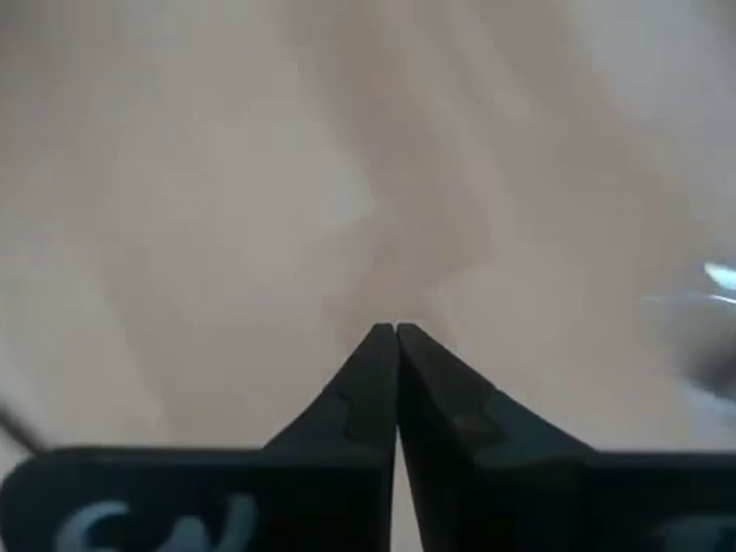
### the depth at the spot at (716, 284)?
Roughly 0.269 meters

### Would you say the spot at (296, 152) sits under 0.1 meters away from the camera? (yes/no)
No

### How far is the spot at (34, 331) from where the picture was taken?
Roughly 0.224 meters

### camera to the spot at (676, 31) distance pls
Roughly 0.276 meters

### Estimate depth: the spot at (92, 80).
Roughly 0.234 meters

